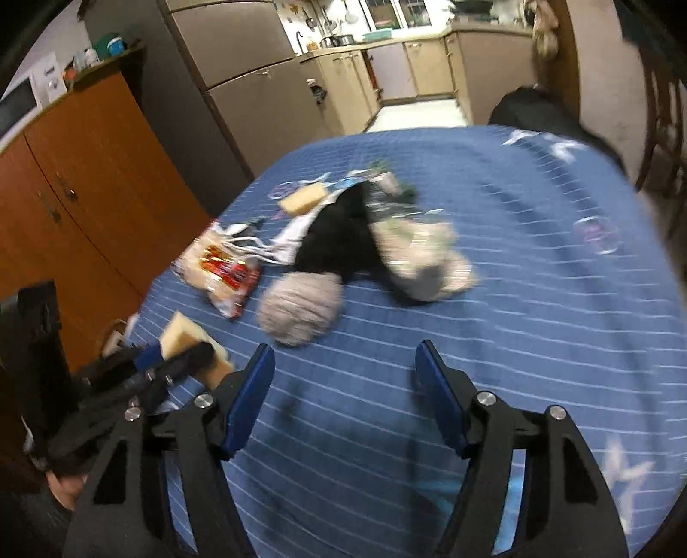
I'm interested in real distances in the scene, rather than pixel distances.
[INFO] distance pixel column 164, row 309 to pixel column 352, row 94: 204.7 centimetres.
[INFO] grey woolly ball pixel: column 301, row 313
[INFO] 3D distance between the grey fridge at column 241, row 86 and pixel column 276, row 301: 90.5 centimetres.
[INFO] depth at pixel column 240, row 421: 6.9 centimetres.
